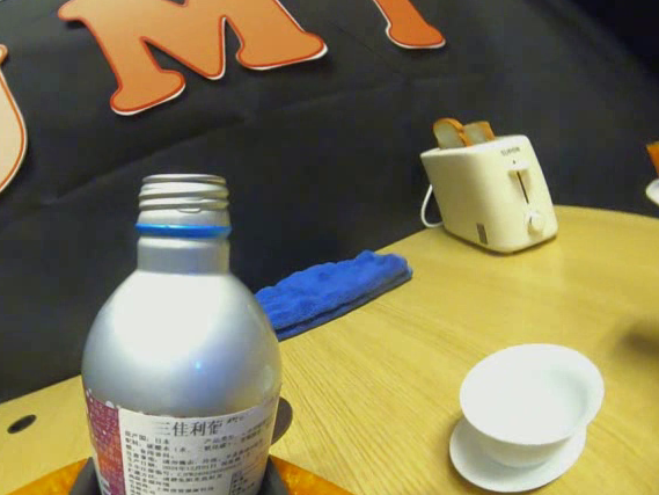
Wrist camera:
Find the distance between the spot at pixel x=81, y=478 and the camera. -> 8 centimeters
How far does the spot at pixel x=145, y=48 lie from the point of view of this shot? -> 43 centimeters
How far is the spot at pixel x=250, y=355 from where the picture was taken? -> 9 centimeters
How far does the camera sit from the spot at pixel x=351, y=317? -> 45 centimeters
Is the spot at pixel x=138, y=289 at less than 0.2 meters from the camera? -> yes
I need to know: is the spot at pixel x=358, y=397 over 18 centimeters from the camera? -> yes
